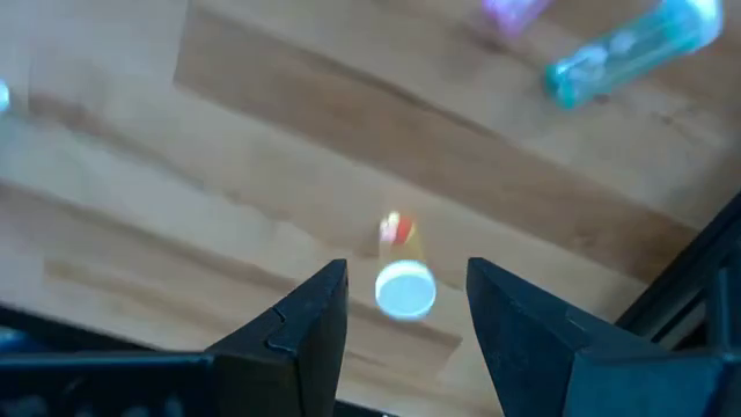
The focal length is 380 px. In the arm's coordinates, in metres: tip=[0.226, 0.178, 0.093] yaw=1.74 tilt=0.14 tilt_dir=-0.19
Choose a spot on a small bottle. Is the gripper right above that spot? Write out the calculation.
Small bottle: pixel (669, 33)
Going straight down, the gripper lands at: (407, 152)
Gap right in the image ≈ 0.115 m
Gap up in the image ≈ 0.060 m
Image right, in the arm's axes = (cos(yaw), sin(yaw)) = (cos(1.74), sin(1.74)) = (-0.168, 0.986)
Image up, in the arm's axes = (-sin(yaw), cos(yaw)) = (-0.986, -0.168)
Move = gap right × image right + gap up × image up = 0.115 × (-0.168, 0.986) + 0.060 × (-0.986, -0.168) = (-0.078, 0.103) m
Goal = tip + move = (0.226, 0.178) + (-0.078, 0.103) = (0.148, 0.281) m
Length of the move = √((-0.078)² + 0.103²) = 0.129 m
Lined up (within 0.02 m)? 0.129 ≥ 0.02, so no
